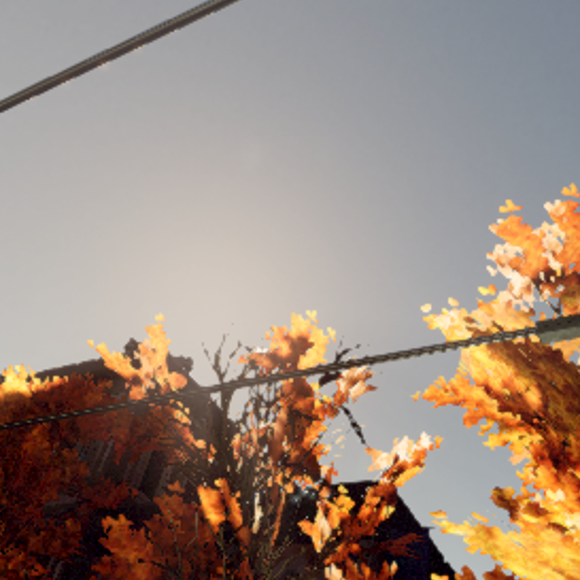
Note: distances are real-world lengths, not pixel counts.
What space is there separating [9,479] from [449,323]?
703 cm

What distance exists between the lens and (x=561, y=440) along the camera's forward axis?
17.4 feet

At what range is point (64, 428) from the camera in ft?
41.5

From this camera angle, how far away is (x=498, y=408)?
209 inches

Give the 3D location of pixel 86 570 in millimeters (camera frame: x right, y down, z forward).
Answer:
(-4483, 6260, 14844)

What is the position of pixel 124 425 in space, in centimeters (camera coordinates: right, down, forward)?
(-258, 218, 1067)

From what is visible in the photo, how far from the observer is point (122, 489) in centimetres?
1249

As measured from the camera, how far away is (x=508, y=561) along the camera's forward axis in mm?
5067

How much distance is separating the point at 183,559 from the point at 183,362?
10.6m

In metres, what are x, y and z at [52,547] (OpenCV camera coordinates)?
(-3.68, 4.03, 10.47)

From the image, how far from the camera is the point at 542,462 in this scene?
5.36m

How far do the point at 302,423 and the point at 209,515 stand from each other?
1859 millimetres

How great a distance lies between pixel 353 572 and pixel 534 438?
2576mm

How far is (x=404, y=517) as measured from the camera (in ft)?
42.9

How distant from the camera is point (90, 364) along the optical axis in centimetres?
1902

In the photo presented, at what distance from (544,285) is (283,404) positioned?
4.06 meters

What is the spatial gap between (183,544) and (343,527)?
223 cm

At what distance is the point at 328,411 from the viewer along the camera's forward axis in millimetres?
10030
